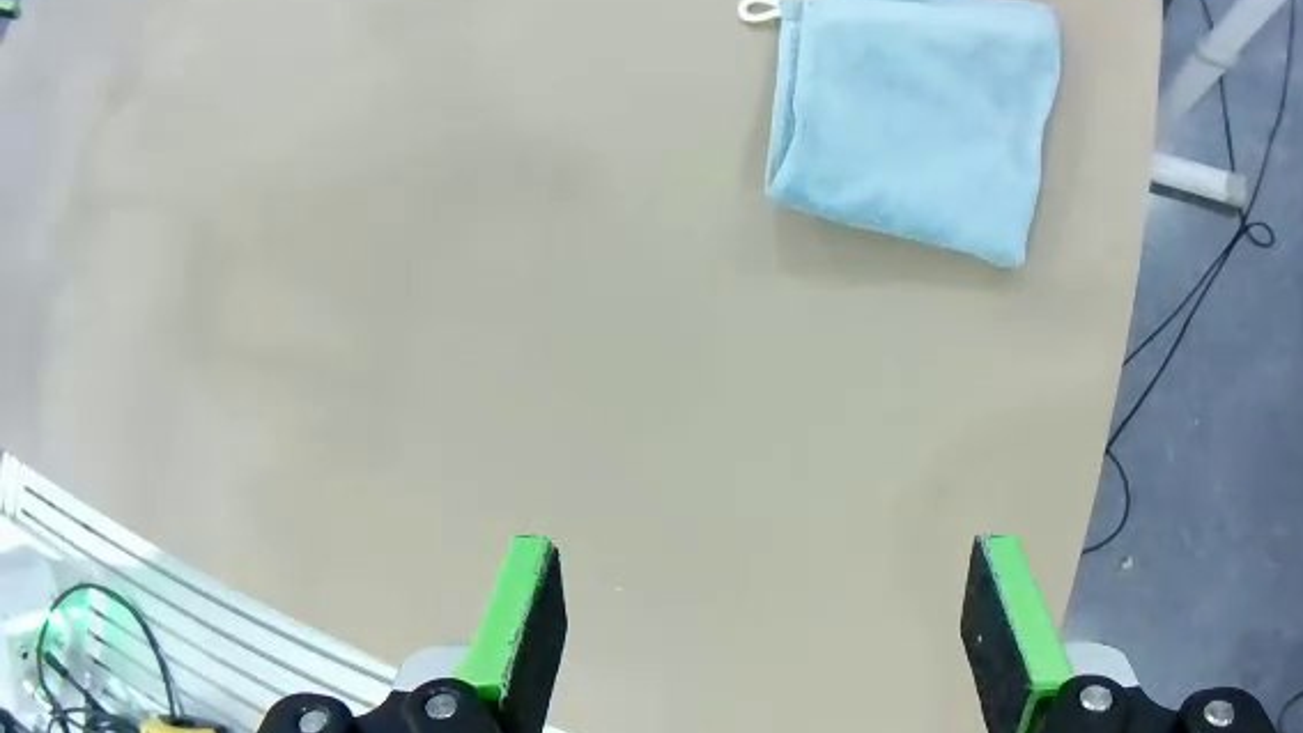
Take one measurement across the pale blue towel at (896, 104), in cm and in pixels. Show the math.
Real span ≈ 17.4 cm
Edge pixels: (777, 76), (1041, 140)
Apparent span = √((1041 - 777)² + (140 - 76)²) = 272 px
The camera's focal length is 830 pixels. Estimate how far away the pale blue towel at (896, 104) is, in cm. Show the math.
Distance = focal length × real span / apparent span = 830 × 17.4 / 272 = 53.1 cm
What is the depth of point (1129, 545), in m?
1.304
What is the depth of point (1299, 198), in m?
1.338
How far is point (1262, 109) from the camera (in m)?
1.368
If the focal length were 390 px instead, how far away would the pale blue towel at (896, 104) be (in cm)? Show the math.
Distance = focal length × real span / apparent span = 390 × 17.4 / 272 = 24.9 cm
